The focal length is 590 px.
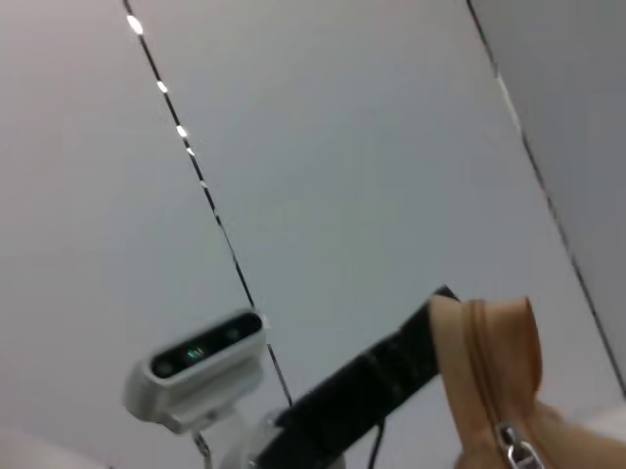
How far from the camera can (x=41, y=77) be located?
72.2cm

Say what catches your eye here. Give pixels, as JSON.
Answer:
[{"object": "zipper", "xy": [479, 362]}]

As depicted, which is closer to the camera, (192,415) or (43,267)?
(192,415)

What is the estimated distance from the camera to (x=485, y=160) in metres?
0.786

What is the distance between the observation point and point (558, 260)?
797mm

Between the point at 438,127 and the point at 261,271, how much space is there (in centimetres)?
29.8

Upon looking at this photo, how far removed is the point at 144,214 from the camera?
73.5 centimetres

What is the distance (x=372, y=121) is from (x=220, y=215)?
0.230 m

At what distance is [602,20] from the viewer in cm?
61.6

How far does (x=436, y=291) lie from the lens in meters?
0.777

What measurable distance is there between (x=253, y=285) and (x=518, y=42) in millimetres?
448

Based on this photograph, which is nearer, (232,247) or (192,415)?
(192,415)

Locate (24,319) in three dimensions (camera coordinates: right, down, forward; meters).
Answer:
(-0.353, 0.100, 0.717)

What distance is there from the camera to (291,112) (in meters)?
0.756

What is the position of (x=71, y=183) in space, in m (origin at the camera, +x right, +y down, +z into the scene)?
(-0.301, -0.064, 0.726)

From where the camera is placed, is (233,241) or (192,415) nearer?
(192,415)

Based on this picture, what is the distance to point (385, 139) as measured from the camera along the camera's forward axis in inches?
30.34

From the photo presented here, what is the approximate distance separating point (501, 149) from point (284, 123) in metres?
0.289
